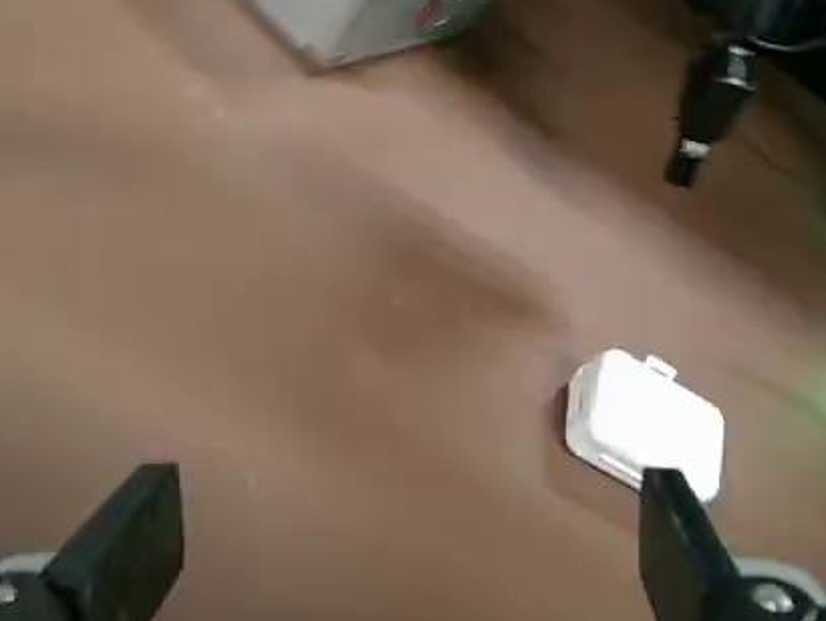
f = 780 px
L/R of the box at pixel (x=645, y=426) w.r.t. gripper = Right.
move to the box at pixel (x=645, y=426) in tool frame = Right: 12.8 cm, then down: 12.9 cm, then forward: 35.2 cm.
